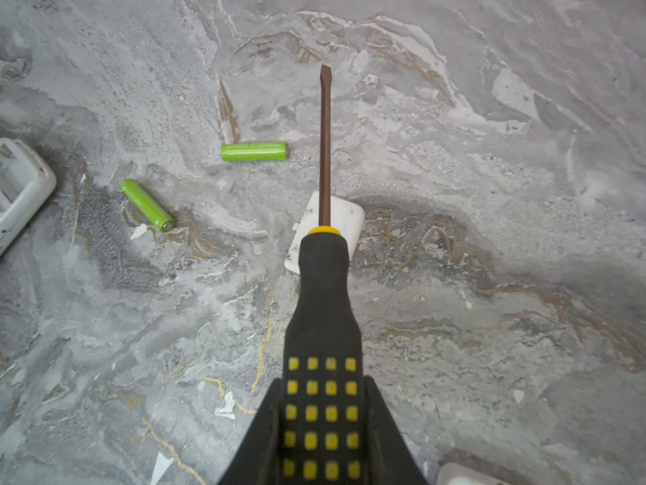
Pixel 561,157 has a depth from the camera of 15.8 centimeters.
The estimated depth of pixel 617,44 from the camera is 16.5 centimeters.
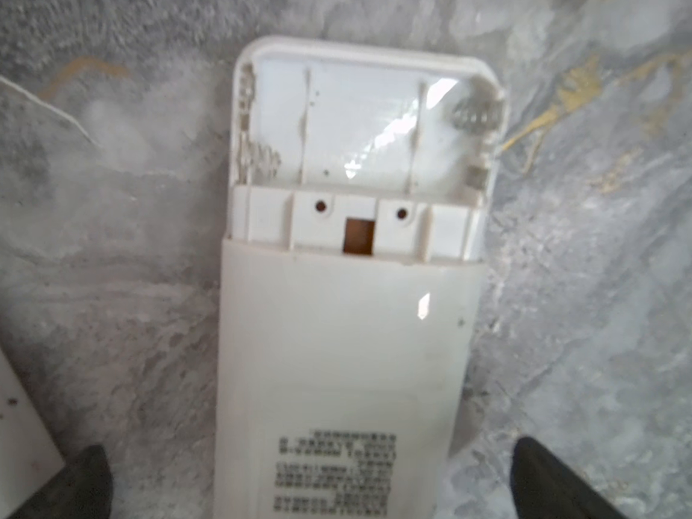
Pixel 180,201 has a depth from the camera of 8.8 centimeters.
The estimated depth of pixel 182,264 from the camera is 9.2 centimeters.
